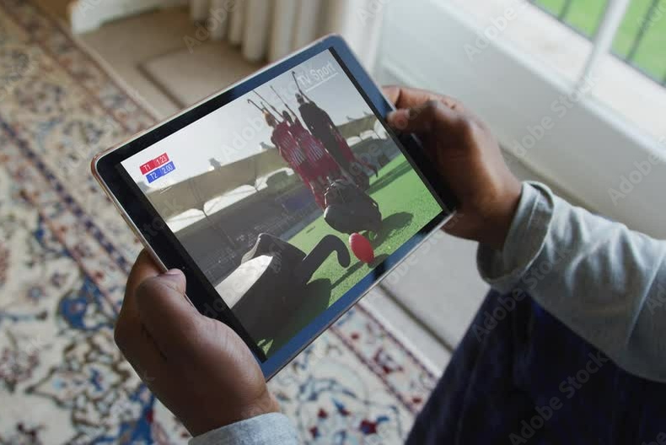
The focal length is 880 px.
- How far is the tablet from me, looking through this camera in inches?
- 26.6 inches
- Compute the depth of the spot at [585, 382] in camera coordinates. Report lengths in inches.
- 28.3 inches
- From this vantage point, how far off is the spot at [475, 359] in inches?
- 30.9 inches
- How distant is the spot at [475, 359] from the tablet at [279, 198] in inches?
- 9.7 inches
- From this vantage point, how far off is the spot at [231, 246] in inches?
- 25.5 inches
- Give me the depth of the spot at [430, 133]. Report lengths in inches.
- 30.2 inches
